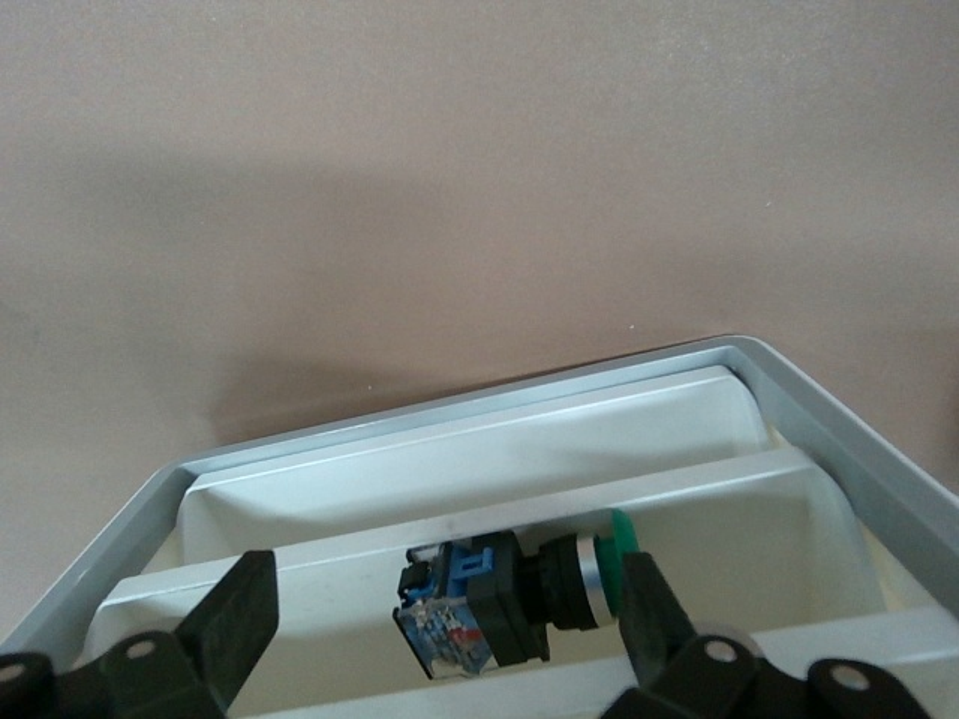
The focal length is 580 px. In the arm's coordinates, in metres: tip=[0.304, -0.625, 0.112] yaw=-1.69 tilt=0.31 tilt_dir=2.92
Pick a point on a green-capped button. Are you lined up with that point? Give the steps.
Green-capped button: pixel (510, 598)
Spot straight below the gripper: (454, 531)
Offset right in the image ~ 0.018 m
Offset up in the image ~ -0.006 m
Image right, in the arm's axes = (cos(yaw), sin(yaw)) = (cos(-1.69), sin(-1.69)) = (-0.119, -0.993)
Image up, in the arm's axes = (-sin(yaw), cos(yaw)) = (0.993, -0.119)
Move = offset right * image right + offset up * image up = 0.018 * (-0.119, -0.993) + (-0.006) * (0.993, -0.119) = (-0.008, -0.017) m
Target = tip + move = (0.304, -0.625) + (-0.008, -0.017) = (0.296, -0.642) m
Distance to move = sqrt((-0.008)**2 + (-0.017)**2) = 0.019 m
Lined up (within 0.02 m)? 0.019 < 0.02, so yes
